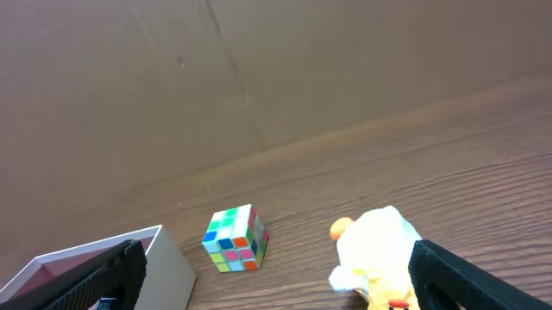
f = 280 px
### I need the approach-axis distance from the fingertips to the small pastel puzzle cube. Give it in metres. Tell me briefly.
Close to 0.181 meters.

### so is the small pastel puzzle cube left of the tool tip or what
Yes or no?
Yes

